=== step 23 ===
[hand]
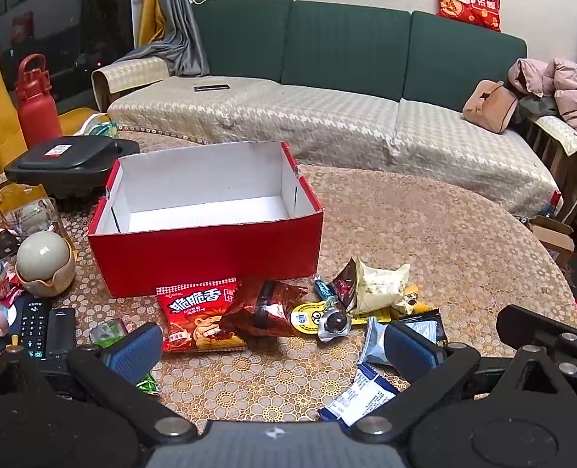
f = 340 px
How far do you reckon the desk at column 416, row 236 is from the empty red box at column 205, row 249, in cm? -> 35.2 centimeters
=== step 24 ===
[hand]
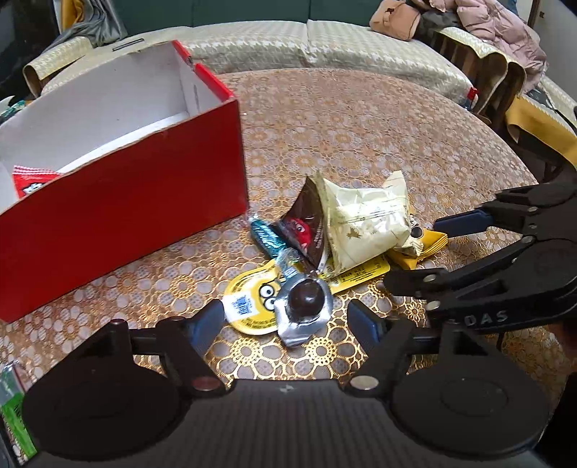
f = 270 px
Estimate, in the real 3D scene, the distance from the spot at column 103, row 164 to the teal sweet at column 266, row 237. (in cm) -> 12.0 centimeters
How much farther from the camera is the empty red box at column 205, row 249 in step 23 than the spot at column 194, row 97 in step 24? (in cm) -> 15.2 centimeters
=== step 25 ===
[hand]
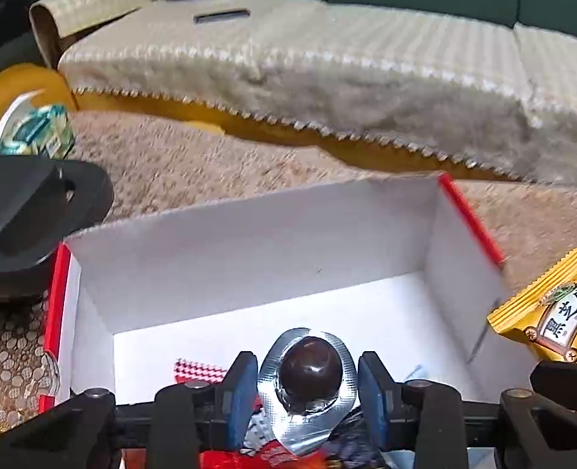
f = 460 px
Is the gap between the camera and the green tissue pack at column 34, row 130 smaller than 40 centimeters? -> no
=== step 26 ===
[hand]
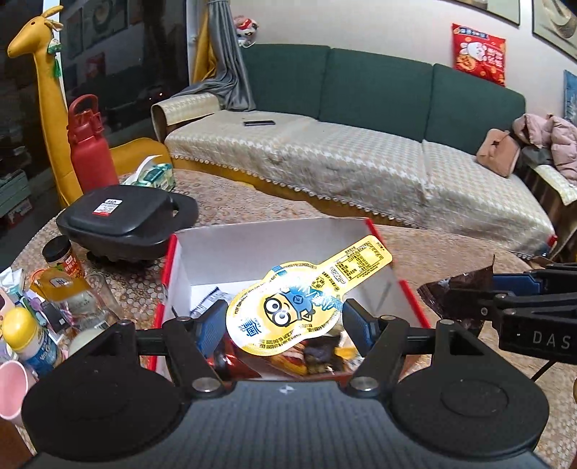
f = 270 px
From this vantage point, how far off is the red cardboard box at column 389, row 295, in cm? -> 32.2 centimeters
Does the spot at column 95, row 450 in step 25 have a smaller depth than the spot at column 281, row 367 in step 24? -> yes
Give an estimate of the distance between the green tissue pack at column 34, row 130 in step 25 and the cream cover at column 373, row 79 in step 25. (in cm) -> 68.4 centimeters
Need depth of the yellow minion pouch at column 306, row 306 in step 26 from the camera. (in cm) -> 15.1 centimeters
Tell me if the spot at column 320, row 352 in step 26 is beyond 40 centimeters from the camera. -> no
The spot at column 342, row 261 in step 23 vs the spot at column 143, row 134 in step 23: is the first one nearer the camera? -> yes
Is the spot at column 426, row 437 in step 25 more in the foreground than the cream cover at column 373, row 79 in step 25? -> yes
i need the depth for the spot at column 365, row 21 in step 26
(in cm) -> 118.7 centimeters
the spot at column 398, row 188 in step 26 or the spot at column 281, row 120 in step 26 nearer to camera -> the spot at column 398, row 188 in step 26
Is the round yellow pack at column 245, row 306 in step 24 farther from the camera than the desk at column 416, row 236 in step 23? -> no
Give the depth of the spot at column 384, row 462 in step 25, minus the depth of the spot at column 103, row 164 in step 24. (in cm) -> 12.7 centimeters
